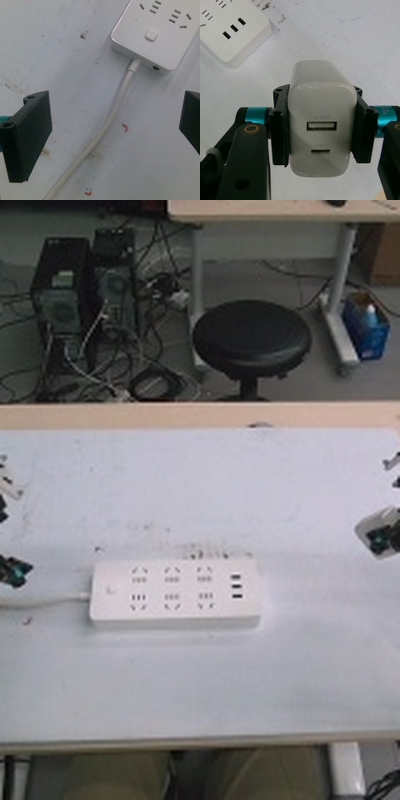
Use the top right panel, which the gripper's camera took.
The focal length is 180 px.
Question: does the spot at pixel <215, 31> exceed 10 cm in distance from the camera
(yes/no)
Answer: Yes

Question: Who's closer to the camera, the spot at pixel <209, 20> or the white USB charger at <321, 121>?
Answer: The white USB charger at <321, 121>

Question: does the spot at pixel <322, 173> sit closer to the lens than the spot at pixel <211, 79> does
(yes/no)
Answer: Yes

Question: How far into the scene is the spot at pixel <241, 24>, counting from the camera?
Answer: Roughly 24.3 cm

Question: Tell me how far it is between the spot at pixel <372, 50> and the spot at pixel <211, 79>.
Answer: Roughly 24.2 cm

Question: Where along the depth axis is the spot at pixel <259, 29>, counting from the camera?
Answer: Roughly 24.3 cm

